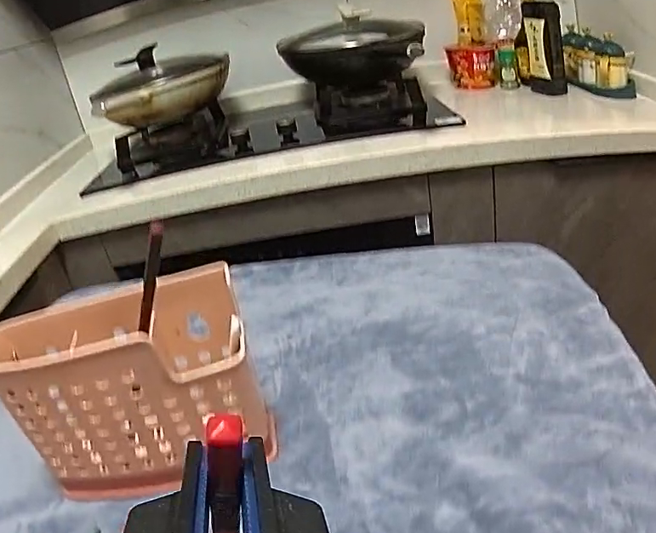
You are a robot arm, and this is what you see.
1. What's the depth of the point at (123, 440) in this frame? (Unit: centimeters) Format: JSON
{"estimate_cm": 34.0}
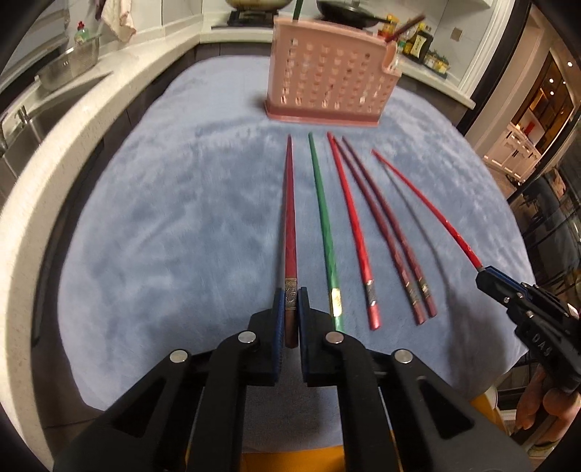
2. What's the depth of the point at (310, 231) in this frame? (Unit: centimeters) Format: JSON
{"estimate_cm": 19.6}
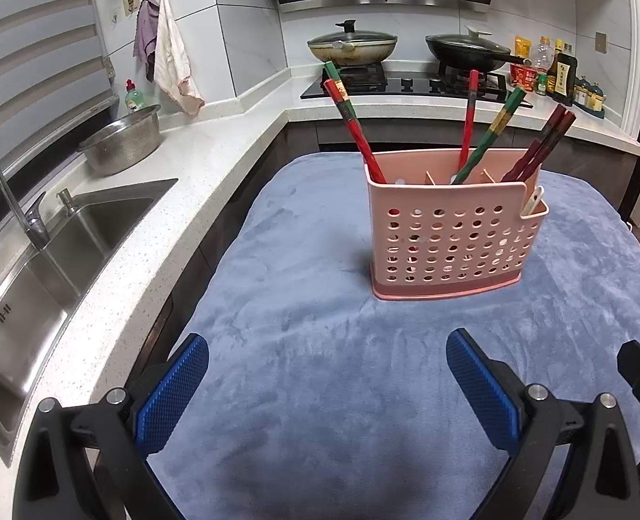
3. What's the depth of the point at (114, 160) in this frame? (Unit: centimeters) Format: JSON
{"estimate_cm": 58.3}
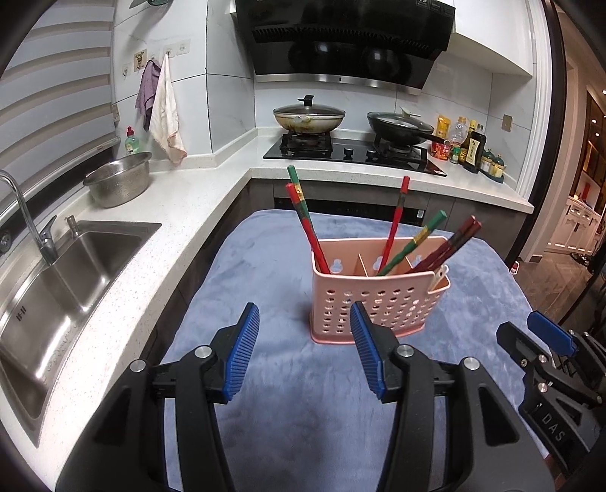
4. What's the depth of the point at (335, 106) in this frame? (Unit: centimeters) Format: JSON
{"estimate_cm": 111.0}
